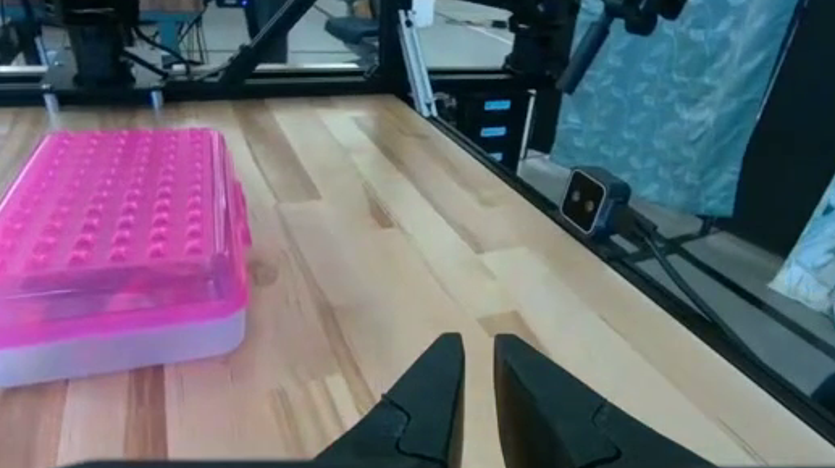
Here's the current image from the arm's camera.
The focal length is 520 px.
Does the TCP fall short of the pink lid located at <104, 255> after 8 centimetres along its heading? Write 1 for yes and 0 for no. 1
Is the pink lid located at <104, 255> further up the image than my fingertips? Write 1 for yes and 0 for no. 1
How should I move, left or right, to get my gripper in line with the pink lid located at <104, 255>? left
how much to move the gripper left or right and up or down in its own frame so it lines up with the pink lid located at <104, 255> left: 17.0 centimetres / down: 2.3 centimetres
